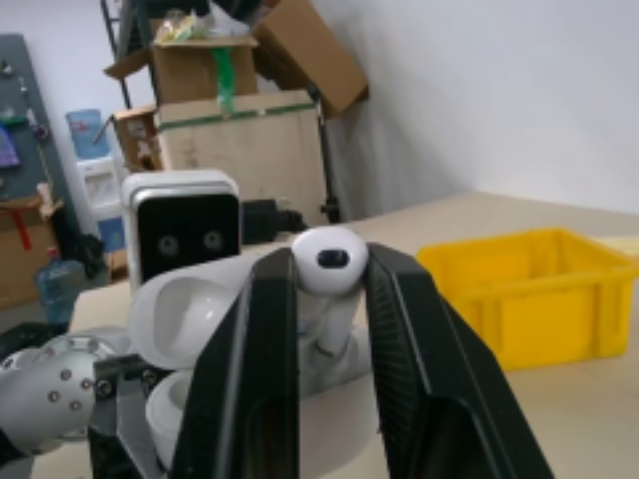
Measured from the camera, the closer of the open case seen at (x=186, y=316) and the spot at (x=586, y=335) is the open case seen at (x=186, y=316).
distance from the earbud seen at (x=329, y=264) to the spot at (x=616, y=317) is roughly 0.356 m
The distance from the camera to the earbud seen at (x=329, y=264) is 0.093 m.
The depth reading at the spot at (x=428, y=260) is 0.442 m.
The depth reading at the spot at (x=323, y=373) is 0.100 m.
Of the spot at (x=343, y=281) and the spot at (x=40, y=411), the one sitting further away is the spot at (x=40, y=411).
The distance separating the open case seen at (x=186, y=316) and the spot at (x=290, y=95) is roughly 1.070 m.
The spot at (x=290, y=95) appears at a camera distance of 1.108 m.
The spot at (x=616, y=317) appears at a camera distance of 0.353 m.
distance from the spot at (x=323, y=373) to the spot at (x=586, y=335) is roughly 0.339 m
